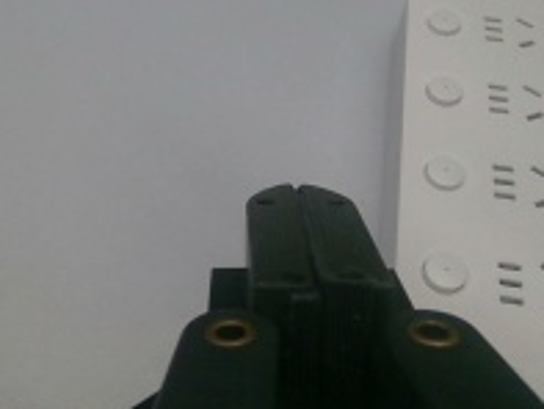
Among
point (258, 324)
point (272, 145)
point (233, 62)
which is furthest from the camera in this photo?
point (233, 62)

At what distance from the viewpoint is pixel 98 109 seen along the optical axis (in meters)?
0.278

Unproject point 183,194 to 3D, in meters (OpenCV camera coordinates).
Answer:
(-0.038, -0.004, 0.255)

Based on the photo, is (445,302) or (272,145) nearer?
(445,302)

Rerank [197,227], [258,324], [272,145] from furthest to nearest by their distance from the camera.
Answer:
[272,145] > [197,227] > [258,324]

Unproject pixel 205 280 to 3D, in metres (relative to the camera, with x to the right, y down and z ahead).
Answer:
(-0.026, 0.030, 0.235)

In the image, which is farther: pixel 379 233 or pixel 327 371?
pixel 379 233

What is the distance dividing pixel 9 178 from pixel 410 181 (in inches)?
6.61

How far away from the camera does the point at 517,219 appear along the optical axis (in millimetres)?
220

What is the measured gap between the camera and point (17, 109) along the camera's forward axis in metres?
0.276

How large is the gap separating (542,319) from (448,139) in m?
0.076

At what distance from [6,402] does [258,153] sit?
0.142 meters

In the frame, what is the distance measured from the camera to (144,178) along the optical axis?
25.9 centimetres

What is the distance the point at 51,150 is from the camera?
0.264m

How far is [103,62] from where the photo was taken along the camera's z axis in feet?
0.965

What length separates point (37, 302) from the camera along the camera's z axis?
8.87 inches

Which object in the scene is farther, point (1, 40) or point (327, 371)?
point (1, 40)

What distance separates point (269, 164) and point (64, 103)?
0.335 ft

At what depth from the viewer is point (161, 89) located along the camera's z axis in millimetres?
286

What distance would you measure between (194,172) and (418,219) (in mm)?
98

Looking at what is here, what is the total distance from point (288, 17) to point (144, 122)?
10.1 centimetres

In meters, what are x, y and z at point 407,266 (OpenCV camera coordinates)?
(0.046, 0.021, 0.208)

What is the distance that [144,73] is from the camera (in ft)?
0.957
